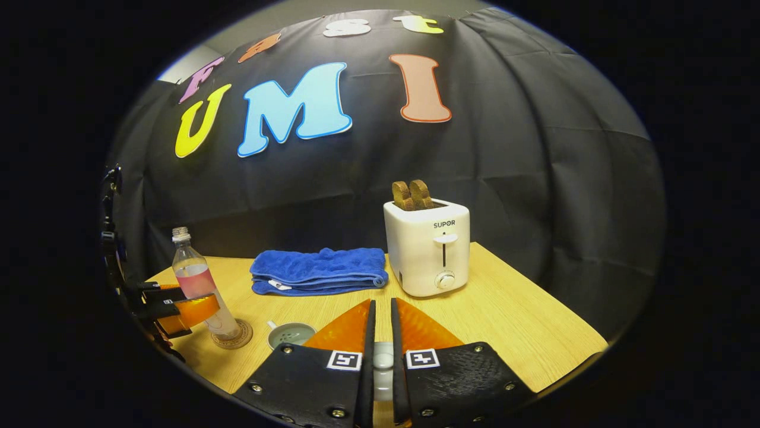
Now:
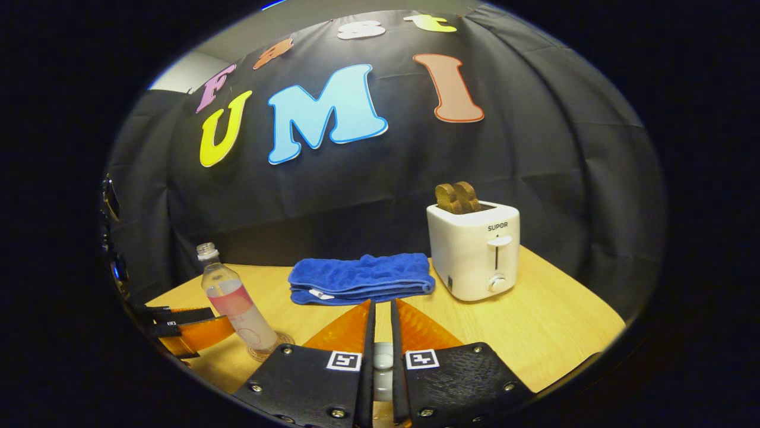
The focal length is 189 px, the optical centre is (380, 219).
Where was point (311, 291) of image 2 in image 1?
[270, 282]
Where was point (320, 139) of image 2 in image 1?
[287, 134]
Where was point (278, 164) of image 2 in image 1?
[246, 157]
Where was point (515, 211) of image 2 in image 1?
[465, 210]
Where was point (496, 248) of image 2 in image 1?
[443, 245]
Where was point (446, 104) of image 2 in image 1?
[413, 104]
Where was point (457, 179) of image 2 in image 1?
[414, 177]
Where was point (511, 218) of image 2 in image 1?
[459, 216]
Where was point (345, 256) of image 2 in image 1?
[305, 249]
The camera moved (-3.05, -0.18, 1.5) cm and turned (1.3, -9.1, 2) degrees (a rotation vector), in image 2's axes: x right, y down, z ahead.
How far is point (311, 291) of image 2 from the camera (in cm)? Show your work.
In image 1: (270, 282)
Lens distortion: too large to triangulate
Depth by eye: about 34.9 cm
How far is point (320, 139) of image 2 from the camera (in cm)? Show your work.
In image 1: (287, 134)
Lens distortion: too large to triangulate
Depth by eye: about 44.4 cm
